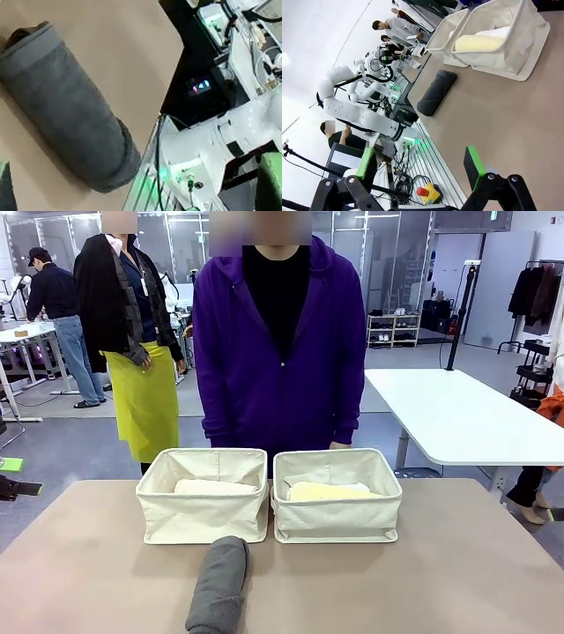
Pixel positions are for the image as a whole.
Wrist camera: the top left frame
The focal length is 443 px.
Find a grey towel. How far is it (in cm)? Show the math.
Pixel: (67, 123)
Opposite edges: (38, 131), (97, 88)
Size in the image = √((97 − 38)² + (131 − 88)²) = 73 px
Actual size ≈ 8.6 cm
Distance from the camera = focal length × actual size / size in the image = 443 × 8.6 / 73 = 52.2 cm
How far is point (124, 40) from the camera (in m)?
0.846
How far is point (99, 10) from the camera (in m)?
0.822
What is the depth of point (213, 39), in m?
2.045
